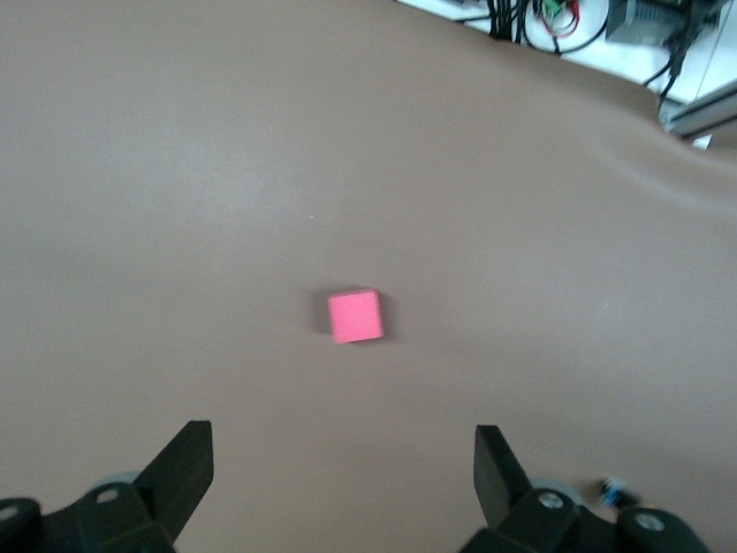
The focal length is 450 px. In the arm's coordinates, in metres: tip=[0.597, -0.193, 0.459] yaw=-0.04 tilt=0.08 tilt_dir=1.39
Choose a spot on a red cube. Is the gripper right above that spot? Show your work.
Red cube: at (354, 316)
Spot straight below the gripper: (361, 327)
Offset right in the picture ≈ -0.009 m
Offset up in the picture ≈ 0.015 m
Picture right, in the arm's axes = (cos(yaw), sin(yaw)) = (cos(-0.04), sin(-0.04)) = (0.999, -0.040)
Picture up, in the arm's axes = (-sin(yaw), cos(yaw)) = (0.040, 0.999)
Move = offset right × picture right + offset up × picture up = -0.009 × (0.999, -0.040) + 0.015 × (0.040, 0.999) = (-0.008, 0.015) m
Target = tip + move = (0.597, -0.193) + (-0.008, 0.015) = (0.589, -0.178) m
Distance to move = √((-0.008)² + 0.015²) = 0.017 m
Lined up (within 0.02 m)? 0.017 < 0.02, so yes
